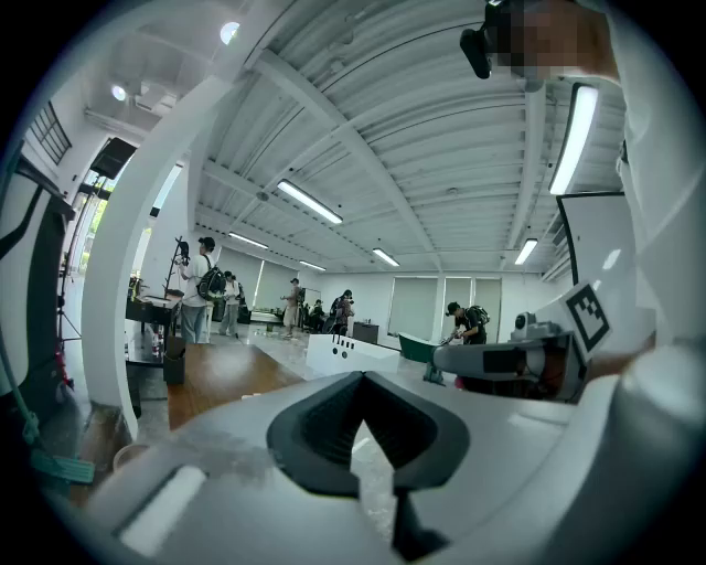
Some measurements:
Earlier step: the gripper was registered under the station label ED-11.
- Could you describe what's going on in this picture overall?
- A wide fisheye view looks past a pair of dark gripper jaws into a bright, white-walled room with a beamed ceiling. Several people are standing around in the background, some wearing caps and backpacks. A brown wooden surface and various pieces of equipment are nearer to the camera.
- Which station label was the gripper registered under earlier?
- ED-11
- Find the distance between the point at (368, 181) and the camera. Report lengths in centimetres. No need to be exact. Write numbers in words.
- Two hundred eleven centimetres
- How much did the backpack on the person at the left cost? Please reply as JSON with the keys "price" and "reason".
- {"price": null, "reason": "The price can't be told from the photo."}
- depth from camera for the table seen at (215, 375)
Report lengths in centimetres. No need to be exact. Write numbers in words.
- Fifty-three centimetres
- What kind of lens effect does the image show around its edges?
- Fisheye distortion with dark, rounded corners
